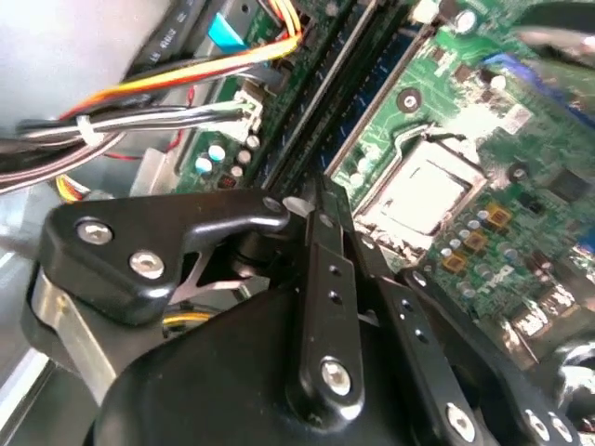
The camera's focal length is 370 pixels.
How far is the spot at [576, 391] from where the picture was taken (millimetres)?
Approximately 187 millimeters.
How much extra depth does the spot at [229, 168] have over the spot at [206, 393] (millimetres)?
Approximately 125 millimeters.
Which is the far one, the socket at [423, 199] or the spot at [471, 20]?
The socket at [423, 199].
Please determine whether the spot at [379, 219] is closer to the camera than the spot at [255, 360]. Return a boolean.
False
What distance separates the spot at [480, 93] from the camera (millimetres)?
Approximately 172 millimeters.
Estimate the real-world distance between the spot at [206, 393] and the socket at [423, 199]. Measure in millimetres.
Approximately 164 millimeters.
